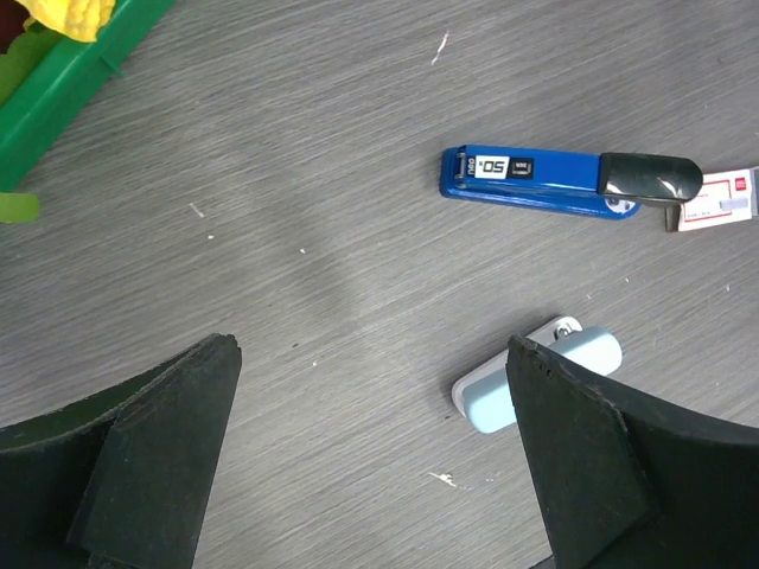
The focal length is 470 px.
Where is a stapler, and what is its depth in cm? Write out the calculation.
Position in the image: (607, 186)
Edge pixels: (440, 176), (698, 190)
Size in the image = √((698 - 440)² + (190 - 176)²) = 258 px
True size ≈ 15.3 cm
Distance from the camera = focal length × true size / size in the image = 470 × 15.3 / 258 = 27.9 cm
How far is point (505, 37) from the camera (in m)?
0.31
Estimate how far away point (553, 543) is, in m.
0.11
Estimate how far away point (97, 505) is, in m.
0.07
